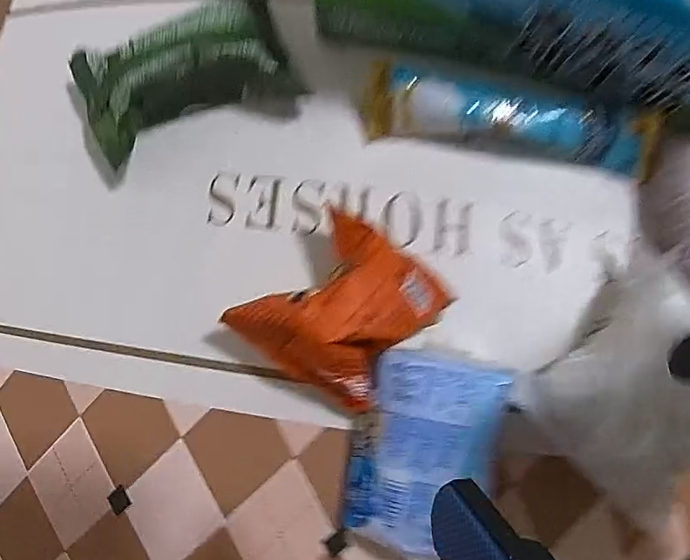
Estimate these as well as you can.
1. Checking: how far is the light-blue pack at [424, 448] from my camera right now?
0.230 metres.
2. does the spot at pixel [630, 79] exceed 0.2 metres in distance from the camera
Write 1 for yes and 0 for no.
1
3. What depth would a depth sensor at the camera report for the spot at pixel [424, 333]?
0.259 metres.
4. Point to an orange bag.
[337, 308]
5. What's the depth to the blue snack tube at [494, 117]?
0.265 metres.
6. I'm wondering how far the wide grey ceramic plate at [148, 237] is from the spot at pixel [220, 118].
No wide grey ceramic plate in this image.
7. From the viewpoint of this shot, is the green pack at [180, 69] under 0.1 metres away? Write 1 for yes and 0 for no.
0
